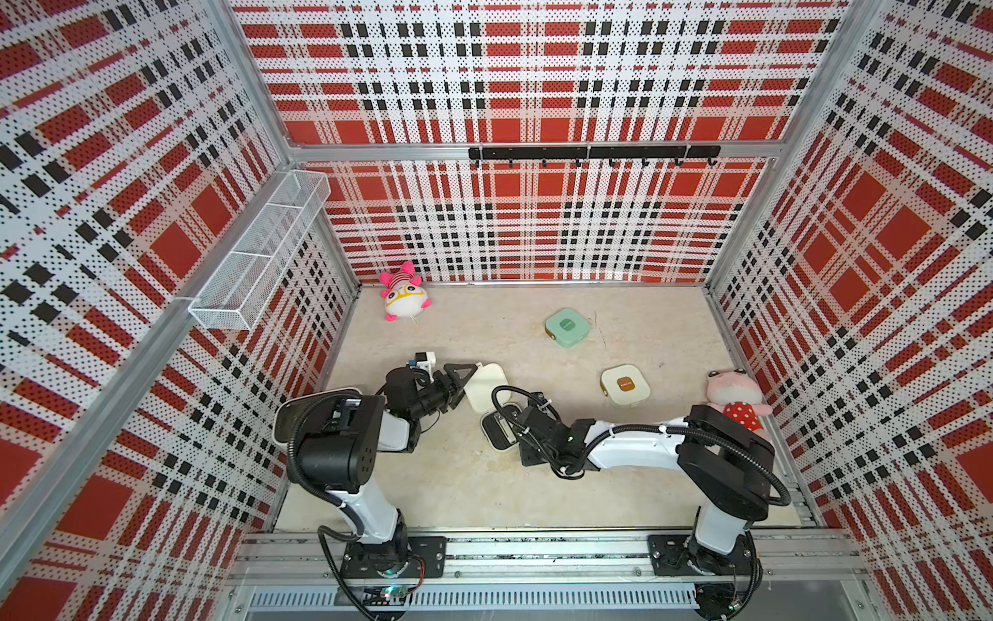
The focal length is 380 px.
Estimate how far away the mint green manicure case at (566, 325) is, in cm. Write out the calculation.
Edge pixels: (551, 310), (581, 340)
Real size ≈ 12.9 cm
Size in pixels = √((581 - 551)² + (340 - 310)²) = 42 px
Depth = focal length · real size / size in pixels = 380 · 12.9 / 42 = 116.7 cm
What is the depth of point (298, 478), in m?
0.473
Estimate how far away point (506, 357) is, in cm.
106.6
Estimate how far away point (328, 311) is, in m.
1.140
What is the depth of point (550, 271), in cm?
127.1
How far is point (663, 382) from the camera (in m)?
1.011
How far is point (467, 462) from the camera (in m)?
0.873
